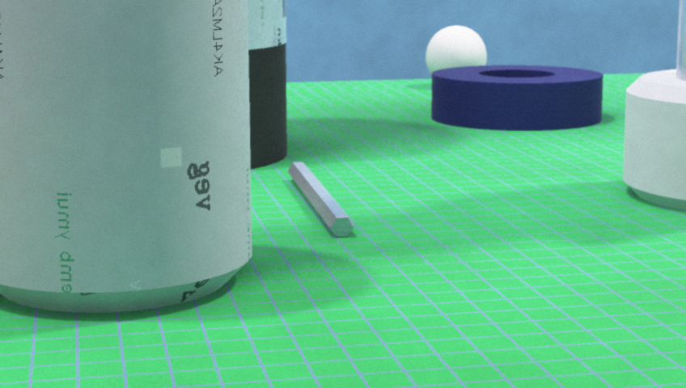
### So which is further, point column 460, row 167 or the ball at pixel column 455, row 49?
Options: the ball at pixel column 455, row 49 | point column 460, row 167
the ball at pixel column 455, row 49

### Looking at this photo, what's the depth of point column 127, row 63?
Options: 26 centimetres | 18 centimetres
26 centimetres

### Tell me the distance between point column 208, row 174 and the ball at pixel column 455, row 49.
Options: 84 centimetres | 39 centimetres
39 centimetres

